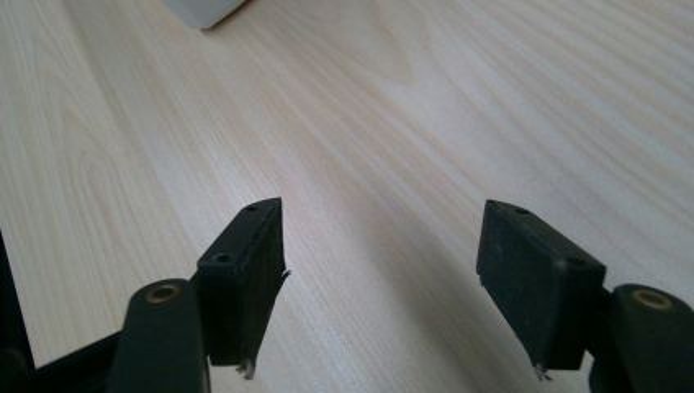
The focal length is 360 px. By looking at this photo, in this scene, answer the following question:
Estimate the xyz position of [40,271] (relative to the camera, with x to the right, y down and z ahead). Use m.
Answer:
(-0.173, 0.042, 0.200)

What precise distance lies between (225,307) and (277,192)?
10.4 centimetres

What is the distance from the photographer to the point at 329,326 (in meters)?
0.147

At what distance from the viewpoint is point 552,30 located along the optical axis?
15.4 cm

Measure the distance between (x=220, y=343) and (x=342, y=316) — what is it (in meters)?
0.081

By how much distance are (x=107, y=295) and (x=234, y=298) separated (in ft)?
0.511

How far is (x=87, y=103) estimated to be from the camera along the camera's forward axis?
0.744ft

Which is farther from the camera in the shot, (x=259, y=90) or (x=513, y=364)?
(x=259, y=90)

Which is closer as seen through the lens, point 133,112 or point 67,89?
point 133,112

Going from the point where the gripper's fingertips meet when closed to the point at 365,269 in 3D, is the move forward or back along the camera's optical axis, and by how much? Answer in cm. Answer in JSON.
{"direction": "forward", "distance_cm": 3.7}

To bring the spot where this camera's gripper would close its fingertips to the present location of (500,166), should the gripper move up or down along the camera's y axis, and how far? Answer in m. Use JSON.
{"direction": "up", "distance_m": 0.019}

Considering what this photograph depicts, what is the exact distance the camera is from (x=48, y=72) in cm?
24.7

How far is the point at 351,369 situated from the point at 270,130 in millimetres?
117

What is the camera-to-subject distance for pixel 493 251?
3.66 inches

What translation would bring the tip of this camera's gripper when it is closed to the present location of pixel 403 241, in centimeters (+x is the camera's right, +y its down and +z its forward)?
(1.5, 1.2, 3.5)

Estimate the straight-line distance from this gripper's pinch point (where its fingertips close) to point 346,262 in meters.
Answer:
0.046

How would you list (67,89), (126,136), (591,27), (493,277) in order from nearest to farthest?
1. (493,277)
2. (591,27)
3. (126,136)
4. (67,89)

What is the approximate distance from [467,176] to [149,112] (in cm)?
18.2

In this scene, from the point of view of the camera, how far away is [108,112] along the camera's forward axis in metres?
0.219

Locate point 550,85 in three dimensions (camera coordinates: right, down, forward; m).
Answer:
(0.085, -0.046, 0.148)

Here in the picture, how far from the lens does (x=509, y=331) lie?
128 millimetres

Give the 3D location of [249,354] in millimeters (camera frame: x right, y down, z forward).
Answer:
(-20, 33, 74)

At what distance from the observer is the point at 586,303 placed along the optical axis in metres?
0.067

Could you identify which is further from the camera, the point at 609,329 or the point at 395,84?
the point at 395,84

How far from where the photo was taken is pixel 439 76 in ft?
0.535

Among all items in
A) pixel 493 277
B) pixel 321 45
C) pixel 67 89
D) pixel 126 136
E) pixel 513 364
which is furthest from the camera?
pixel 67 89
